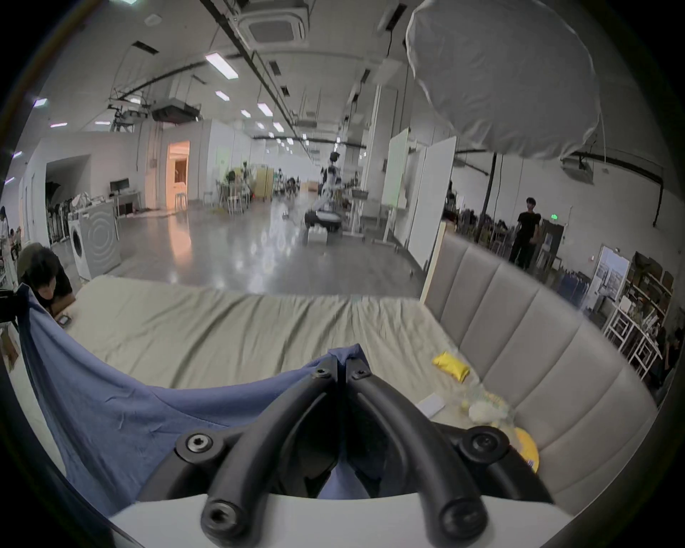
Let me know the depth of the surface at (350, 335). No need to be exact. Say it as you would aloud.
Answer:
Sixty-seven centimetres
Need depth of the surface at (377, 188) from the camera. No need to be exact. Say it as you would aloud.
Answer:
Five hundred thirteen centimetres
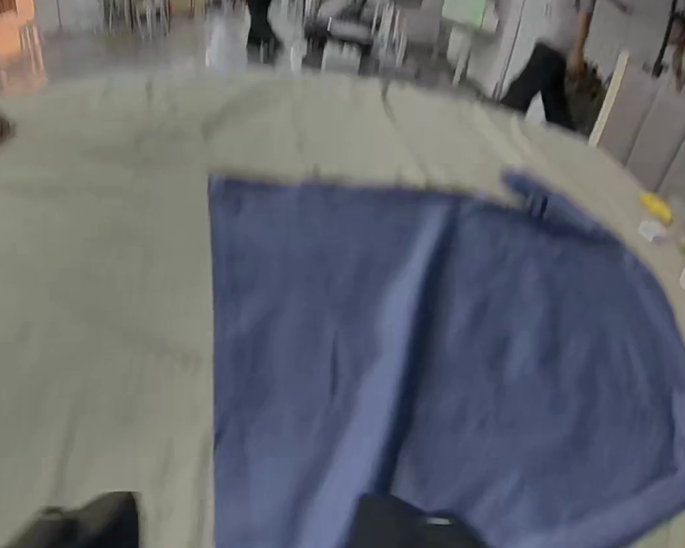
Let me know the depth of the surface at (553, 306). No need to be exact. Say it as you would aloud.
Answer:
Thirty-six centimetres
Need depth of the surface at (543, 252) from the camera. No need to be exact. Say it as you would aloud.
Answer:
Forty-three centimetres
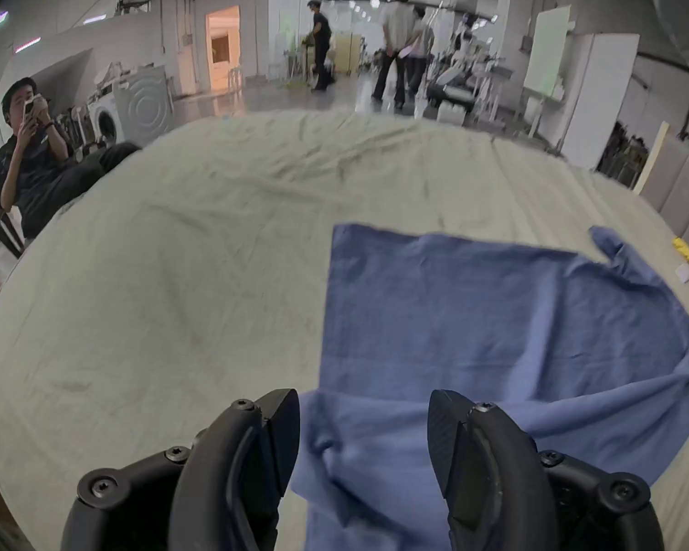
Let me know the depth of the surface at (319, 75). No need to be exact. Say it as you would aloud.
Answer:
Four hundred eleven centimetres
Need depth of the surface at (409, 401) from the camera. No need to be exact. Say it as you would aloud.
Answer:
Eighteen centimetres
